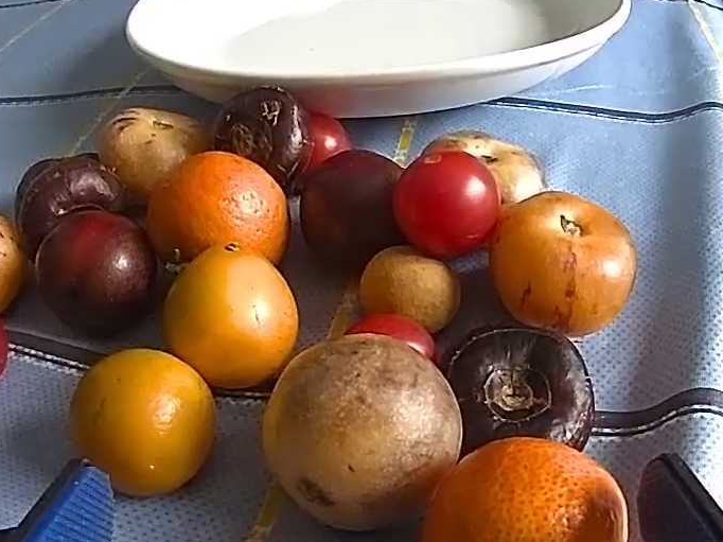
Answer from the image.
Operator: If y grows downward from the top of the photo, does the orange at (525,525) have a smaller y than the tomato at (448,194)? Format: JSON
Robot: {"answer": "no"}
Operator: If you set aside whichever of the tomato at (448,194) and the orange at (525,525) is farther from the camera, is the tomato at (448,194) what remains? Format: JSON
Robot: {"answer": "no"}
